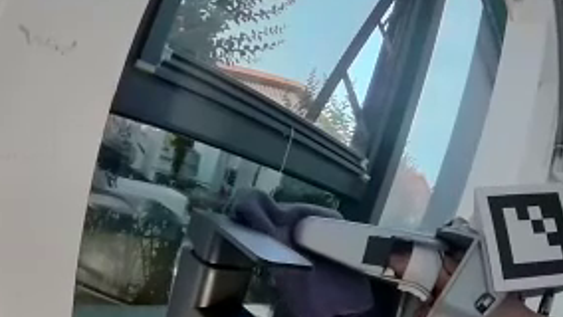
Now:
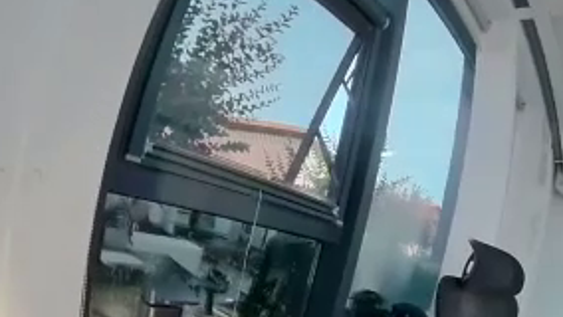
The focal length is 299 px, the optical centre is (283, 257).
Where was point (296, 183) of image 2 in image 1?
[320, 126]
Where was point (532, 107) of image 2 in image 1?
[548, 88]
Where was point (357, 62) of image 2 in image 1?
[397, 5]
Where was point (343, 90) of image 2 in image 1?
[379, 32]
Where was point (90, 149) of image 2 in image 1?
[114, 5]
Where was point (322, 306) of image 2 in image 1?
hidden
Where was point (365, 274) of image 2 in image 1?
hidden
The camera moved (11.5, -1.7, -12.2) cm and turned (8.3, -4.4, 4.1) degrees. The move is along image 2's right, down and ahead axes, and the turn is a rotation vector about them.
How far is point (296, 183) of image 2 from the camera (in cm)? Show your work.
In image 1: (320, 126)
Lens distortion: too large to triangulate
Depth ~ 97.3 cm
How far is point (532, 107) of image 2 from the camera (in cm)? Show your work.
In image 1: (548, 88)
Lens distortion: too large to triangulate
Depth ~ 201.4 cm
